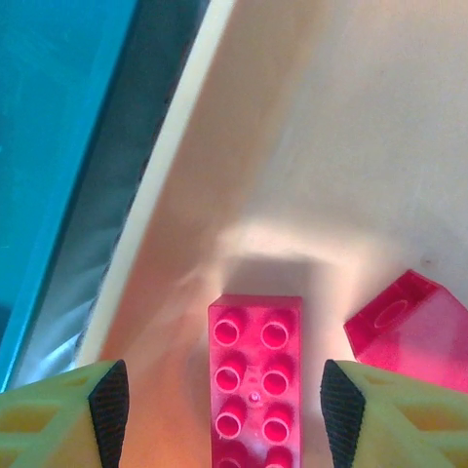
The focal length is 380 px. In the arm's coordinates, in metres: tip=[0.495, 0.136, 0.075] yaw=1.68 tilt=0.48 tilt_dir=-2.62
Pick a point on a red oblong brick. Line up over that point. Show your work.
Red oblong brick: at (255, 375)
Going straight down, the gripper lands at: (246, 337)
Error right in the image ~ 0.004 m
Error up in the image ~ -0.013 m
Image right, in the arm's axes = (cos(yaw), sin(yaw)) = (cos(1.68), sin(1.68)) = (-0.109, 0.994)
Image up, in the arm's axes = (-sin(yaw), cos(yaw)) = (-0.994, -0.109)
Move = error right * image right + error up * image up = 0.004 * (-0.109, 0.994) + (-0.013) * (-0.994, -0.109) = (0.012, 0.005) m
Goal = tip + move = (0.495, 0.136) + (0.012, 0.005) = (0.507, 0.141) m
Distance to move = sqrt(0.012**2 + 0.005**2) = 0.013 m
Lined up already (within 0.02 m)? 0.013 < 0.02, so yes
